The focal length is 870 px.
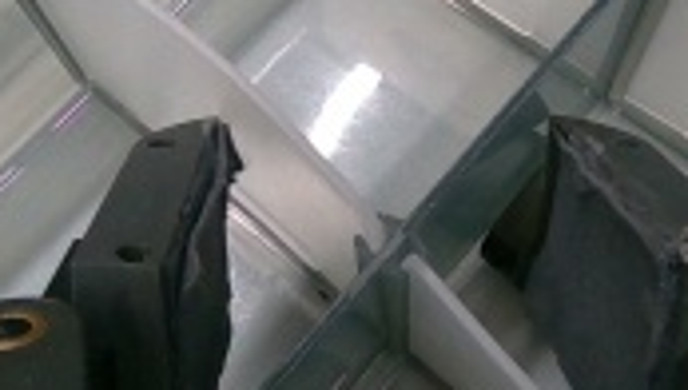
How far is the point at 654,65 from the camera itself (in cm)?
11.6

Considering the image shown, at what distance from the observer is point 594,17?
0.087 metres

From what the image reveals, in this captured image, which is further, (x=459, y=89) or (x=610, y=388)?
(x=459, y=89)

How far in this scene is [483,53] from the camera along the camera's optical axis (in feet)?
0.441

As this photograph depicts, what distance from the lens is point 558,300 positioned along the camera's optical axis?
96 mm

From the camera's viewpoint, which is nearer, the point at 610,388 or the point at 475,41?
the point at 610,388

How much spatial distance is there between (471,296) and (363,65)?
42mm

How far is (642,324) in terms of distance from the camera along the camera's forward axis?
0.252ft

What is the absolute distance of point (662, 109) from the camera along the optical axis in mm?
122

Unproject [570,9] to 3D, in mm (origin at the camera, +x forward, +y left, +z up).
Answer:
(120, -31, 26)

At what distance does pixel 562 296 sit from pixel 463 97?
46 mm

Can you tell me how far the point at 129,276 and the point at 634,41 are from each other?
7.5 cm

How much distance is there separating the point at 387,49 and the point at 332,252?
4.5cm

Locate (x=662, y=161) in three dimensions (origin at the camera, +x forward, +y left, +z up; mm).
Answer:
(88, -32, 3)

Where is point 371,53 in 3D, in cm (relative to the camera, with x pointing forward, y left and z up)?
(13.6, -0.4, 2.2)

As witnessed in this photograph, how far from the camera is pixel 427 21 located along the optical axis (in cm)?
13.7

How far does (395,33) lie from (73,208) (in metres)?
0.057

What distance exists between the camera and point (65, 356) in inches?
2.55

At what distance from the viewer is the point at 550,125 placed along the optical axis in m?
0.094

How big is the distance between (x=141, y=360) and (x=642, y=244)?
0.145 ft
